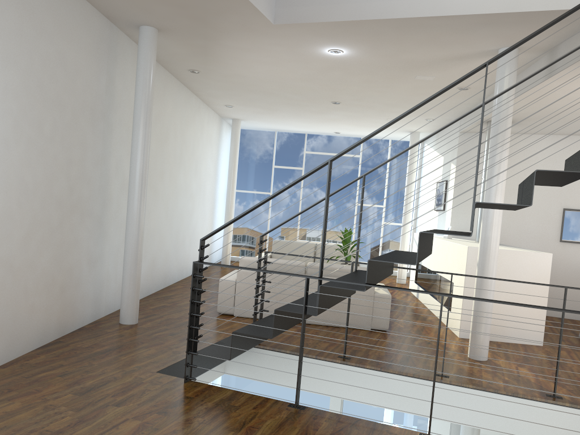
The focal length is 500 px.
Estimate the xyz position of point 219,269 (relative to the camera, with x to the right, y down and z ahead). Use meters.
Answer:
(-1.10, 0.61, 7.83)

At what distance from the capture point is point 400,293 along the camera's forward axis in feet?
22.9

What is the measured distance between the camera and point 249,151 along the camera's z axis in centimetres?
913

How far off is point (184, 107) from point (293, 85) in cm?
142

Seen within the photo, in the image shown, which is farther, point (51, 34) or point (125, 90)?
point (125, 90)

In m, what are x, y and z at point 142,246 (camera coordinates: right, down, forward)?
(-1.21, 0.13, 4.13)

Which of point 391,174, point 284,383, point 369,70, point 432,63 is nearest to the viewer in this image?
point 284,383

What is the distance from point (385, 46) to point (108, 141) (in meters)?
2.36

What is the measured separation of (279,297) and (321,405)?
515cm

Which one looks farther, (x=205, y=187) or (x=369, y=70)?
(x=205, y=187)

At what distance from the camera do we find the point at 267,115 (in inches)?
295

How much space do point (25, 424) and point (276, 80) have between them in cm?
411

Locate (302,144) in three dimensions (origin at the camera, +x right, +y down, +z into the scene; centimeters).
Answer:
(23, -155, 906)

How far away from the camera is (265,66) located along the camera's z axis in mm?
4874

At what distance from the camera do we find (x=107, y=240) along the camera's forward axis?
167 inches

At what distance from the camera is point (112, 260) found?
4388mm

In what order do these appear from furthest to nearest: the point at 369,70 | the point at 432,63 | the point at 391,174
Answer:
the point at 391,174 → the point at 369,70 → the point at 432,63

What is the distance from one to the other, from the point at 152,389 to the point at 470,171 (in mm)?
5037

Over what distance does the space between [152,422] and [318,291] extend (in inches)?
40.7

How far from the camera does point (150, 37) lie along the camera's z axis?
158 inches

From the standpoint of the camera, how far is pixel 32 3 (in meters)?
2.95

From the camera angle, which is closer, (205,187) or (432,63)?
(432,63)

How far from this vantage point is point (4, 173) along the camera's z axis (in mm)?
2830
